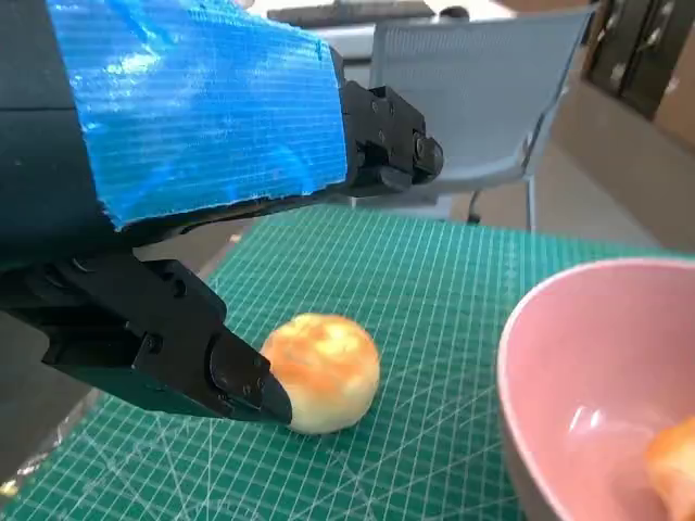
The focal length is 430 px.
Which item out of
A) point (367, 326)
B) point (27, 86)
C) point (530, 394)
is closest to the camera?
point (27, 86)

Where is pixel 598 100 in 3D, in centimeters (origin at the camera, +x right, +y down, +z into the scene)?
(157.2, -101.3, 262.3)

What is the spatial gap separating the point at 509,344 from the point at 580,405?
0.328 ft

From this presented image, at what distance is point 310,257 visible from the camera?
15.99 inches

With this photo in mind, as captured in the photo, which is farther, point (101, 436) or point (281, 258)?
point (281, 258)

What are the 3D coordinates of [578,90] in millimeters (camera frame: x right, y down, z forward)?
(1524, -1134, 2770)

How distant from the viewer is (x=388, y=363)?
30.6 cm

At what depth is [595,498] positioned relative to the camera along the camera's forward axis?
22.2cm

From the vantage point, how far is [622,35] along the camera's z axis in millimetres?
2338

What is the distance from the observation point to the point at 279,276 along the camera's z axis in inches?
15.17

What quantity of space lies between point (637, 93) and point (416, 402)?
276.7 centimetres

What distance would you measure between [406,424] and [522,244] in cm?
22.9

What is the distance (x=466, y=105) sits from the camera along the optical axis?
0.93 m

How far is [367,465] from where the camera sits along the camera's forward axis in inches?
9.75

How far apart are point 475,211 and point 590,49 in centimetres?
181.2

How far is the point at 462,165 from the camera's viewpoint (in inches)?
41.87

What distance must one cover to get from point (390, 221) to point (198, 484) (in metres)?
0.30

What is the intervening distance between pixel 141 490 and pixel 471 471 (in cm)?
18.9

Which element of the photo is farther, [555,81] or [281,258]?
[555,81]

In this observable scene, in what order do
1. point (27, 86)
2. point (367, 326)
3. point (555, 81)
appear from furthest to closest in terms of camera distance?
point (555, 81) > point (367, 326) > point (27, 86)

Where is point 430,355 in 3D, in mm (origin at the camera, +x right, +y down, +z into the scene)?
(61, 67, 310)

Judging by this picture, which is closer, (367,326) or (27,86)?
(27,86)

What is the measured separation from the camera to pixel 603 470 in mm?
233
